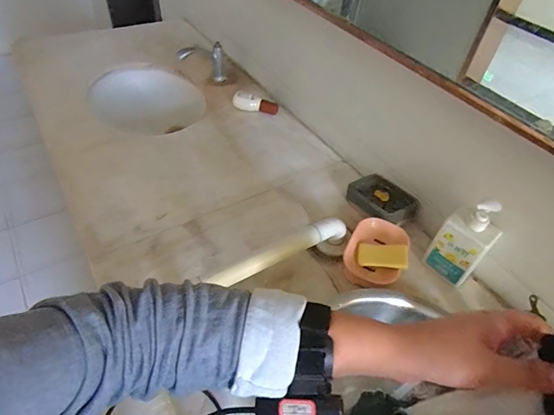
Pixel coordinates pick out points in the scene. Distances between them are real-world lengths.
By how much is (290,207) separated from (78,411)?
579 mm

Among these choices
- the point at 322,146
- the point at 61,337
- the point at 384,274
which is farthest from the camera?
the point at 322,146

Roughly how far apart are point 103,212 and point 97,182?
11.4 cm

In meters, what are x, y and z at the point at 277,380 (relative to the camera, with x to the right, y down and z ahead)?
(0.001, 0.127, 0.274)

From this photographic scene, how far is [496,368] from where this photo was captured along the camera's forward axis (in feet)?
0.86

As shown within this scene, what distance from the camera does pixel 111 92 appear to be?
44.77 inches

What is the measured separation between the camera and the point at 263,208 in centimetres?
77.4

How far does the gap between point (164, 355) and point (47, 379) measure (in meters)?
0.08

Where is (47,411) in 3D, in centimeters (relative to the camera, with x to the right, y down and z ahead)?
(-13.0, 11.6, 21.2)

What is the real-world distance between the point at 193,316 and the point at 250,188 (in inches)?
22.05

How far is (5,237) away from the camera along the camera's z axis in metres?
1.85

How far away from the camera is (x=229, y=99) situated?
3.459 ft

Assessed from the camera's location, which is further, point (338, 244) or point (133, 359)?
point (338, 244)

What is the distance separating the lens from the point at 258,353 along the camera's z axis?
0.27 meters

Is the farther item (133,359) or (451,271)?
(451,271)

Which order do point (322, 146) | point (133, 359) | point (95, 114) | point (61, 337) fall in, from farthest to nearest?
point (95, 114) > point (322, 146) > point (133, 359) > point (61, 337)

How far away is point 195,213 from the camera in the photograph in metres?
0.76

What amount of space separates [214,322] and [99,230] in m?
0.54

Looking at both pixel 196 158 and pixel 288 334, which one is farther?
pixel 196 158

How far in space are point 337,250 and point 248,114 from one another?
0.49 m

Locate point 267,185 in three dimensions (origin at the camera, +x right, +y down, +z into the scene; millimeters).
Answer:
(-20, -49, 835)

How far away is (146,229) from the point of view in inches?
28.51

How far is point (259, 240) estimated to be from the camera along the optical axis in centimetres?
74.2
